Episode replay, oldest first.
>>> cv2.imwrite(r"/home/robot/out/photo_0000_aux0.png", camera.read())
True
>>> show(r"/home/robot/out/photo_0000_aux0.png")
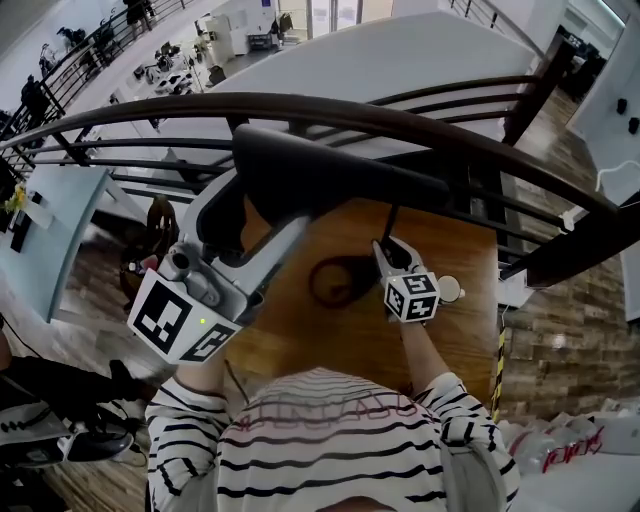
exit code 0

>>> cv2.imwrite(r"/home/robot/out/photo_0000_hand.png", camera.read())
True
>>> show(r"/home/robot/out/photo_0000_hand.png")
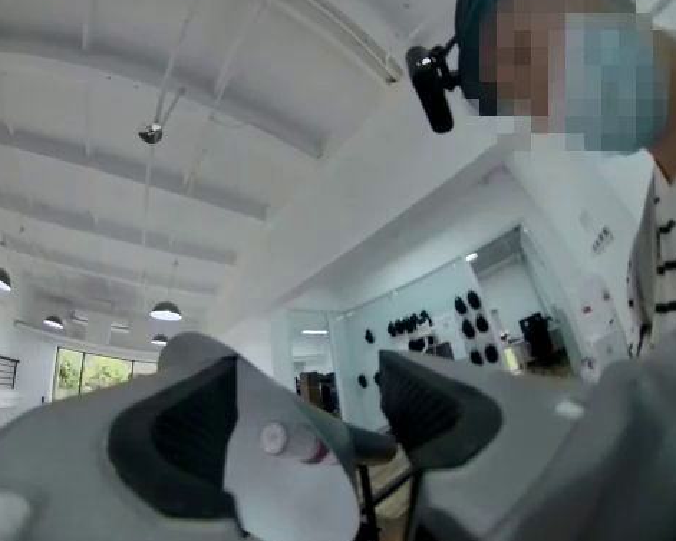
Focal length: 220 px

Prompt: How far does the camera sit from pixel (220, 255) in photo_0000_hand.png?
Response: ~13.1 ft

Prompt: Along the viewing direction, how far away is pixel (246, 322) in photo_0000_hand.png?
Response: ~12.0 ft

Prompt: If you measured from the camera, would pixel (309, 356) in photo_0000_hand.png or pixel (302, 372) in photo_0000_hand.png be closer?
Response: Pixel (302, 372) in photo_0000_hand.png

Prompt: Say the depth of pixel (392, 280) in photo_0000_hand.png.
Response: ~12.5 ft

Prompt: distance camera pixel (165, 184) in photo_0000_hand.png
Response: ~7.8 ft

